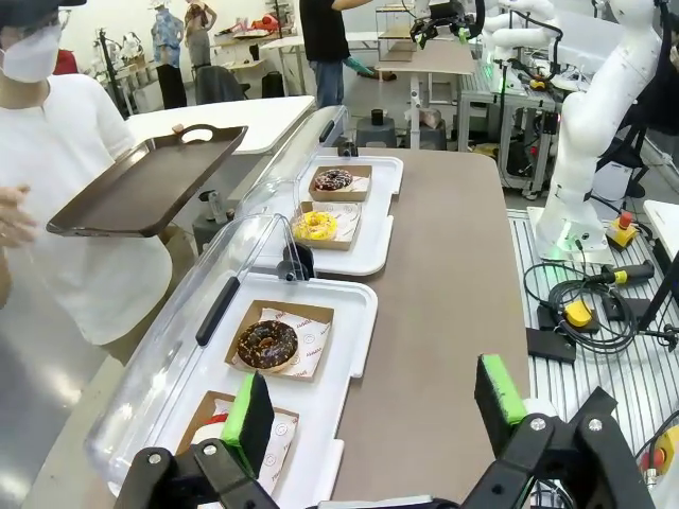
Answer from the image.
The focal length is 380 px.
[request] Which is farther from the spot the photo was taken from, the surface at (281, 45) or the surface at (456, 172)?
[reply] the surface at (281, 45)
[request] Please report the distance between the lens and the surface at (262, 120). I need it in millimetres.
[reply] roughly 1424 millimetres
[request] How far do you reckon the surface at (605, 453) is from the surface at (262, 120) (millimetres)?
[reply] roughly 1523 millimetres
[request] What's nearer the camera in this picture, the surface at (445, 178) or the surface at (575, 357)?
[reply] the surface at (575, 357)
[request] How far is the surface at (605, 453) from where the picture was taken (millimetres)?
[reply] roughly 71 millimetres
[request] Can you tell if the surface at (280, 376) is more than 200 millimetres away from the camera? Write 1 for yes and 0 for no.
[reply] 1
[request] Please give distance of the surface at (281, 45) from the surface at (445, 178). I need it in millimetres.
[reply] roughly 2799 millimetres
